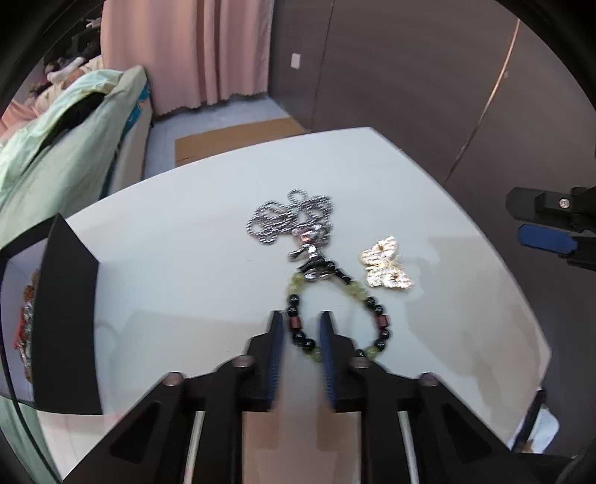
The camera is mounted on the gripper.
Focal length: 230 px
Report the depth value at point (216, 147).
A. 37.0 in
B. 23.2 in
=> A. 37.0 in
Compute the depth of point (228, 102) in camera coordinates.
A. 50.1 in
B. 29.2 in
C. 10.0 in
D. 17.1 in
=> A. 50.1 in
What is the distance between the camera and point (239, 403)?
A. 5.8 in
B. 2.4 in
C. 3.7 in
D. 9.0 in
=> B. 2.4 in
